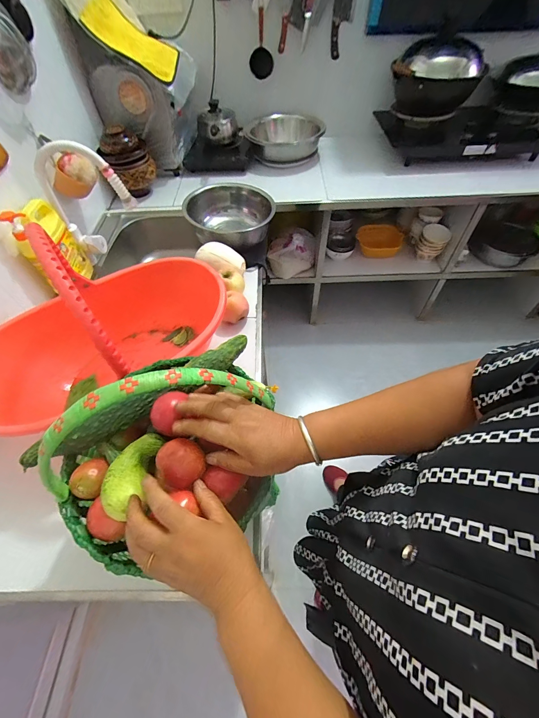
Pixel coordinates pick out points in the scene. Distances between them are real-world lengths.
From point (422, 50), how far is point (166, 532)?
1.60 metres

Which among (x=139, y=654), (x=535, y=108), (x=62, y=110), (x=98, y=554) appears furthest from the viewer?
(x=535, y=108)

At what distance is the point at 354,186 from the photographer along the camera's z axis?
135.7 centimetres

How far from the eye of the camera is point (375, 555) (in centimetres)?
26.3

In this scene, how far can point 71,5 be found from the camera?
944 millimetres

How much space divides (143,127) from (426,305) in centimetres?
156.5

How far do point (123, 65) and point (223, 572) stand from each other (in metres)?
1.51

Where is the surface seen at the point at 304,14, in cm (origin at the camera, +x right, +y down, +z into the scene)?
(14.3, -141.8, 124.6)

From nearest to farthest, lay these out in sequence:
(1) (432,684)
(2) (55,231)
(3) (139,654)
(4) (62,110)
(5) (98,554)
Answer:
1. (1) (432,684)
2. (5) (98,554)
3. (2) (55,231)
4. (3) (139,654)
5. (4) (62,110)

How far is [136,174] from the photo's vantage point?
1.16 m

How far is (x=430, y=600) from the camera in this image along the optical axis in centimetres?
17.3

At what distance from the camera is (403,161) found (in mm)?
1291

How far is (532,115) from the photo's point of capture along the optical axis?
117.6cm

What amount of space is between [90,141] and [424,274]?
5.091 feet

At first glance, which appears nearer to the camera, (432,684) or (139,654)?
(432,684)

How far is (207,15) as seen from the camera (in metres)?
1.26

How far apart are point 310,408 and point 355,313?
0.65 metres

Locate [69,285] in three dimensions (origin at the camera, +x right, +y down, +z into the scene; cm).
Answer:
(-27.6, -10.1, 41.7)

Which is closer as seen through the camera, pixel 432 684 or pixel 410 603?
pixel 432 684

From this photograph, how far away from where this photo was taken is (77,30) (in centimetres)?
100.5

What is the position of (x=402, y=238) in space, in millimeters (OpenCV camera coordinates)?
(682, -615, 1547)

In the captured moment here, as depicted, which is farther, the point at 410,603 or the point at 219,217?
the point at 219,217

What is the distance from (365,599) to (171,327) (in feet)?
2.35
